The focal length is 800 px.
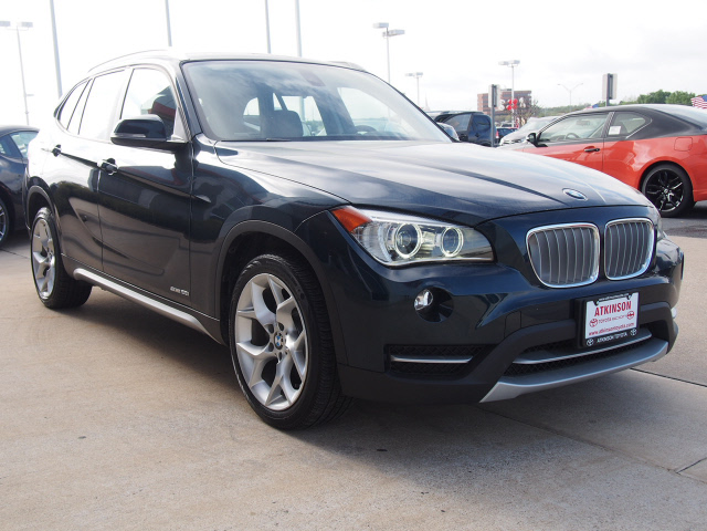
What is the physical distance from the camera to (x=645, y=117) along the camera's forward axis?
1063 cm

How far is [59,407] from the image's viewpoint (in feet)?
12.6

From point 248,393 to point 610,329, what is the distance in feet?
5.18

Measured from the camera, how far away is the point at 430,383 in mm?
2979

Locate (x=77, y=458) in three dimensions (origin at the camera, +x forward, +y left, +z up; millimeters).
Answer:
(3201, 1099, -769)

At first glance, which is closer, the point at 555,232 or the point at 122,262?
the point at 555,232

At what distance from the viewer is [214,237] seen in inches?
143

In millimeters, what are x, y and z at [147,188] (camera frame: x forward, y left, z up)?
(4145, 1064, 396)

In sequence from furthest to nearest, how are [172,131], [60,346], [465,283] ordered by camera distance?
1. [60,346]
2. [172,131]
3. [465,283]

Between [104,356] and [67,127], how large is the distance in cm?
177

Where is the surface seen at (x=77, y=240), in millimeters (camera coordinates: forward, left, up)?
(5129, 1761, 159)

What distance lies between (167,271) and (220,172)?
0.70 m

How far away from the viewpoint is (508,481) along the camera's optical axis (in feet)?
9.64

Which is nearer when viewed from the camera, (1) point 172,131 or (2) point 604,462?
(2) point 604,462

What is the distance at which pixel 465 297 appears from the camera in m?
2.89

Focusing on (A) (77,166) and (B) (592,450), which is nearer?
(B) (592,450)

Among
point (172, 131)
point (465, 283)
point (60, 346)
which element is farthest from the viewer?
point (60, 346)

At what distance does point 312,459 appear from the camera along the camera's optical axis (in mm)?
3162

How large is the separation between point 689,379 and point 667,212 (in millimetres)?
6910

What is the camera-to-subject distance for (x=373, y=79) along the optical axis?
516cm

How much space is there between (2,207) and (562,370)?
28.0ft

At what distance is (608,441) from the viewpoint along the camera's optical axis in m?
3.30

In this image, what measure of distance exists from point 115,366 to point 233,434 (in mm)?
1354
